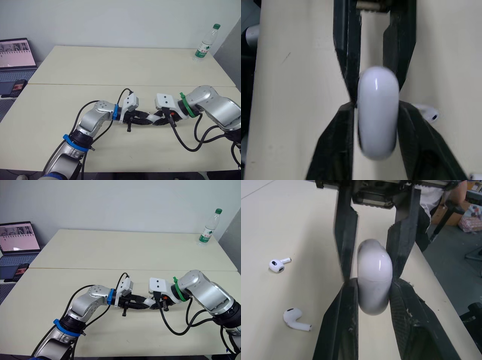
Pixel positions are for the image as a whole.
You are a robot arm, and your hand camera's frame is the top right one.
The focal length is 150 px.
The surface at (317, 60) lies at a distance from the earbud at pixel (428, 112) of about 14 cm.
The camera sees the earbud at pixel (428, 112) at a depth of 15 cm.
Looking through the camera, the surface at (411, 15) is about 9 cm away.
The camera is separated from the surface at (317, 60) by 17 cm.
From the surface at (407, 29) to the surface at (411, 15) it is 1 cm.
